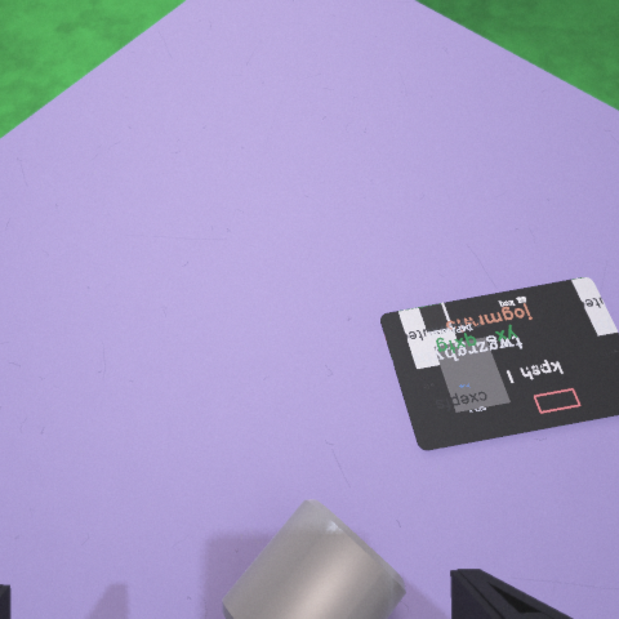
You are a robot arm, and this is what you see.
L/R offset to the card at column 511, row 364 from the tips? Something like 10.6 cm right.
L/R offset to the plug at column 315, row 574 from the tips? Something like 2.5 cm right.
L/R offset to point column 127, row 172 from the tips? Something like 4.7 cm left.
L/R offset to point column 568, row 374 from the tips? Something like 12.5 cm right.
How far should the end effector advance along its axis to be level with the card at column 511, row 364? Around 10.2 cm to go.
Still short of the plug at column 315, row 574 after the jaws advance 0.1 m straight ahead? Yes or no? no
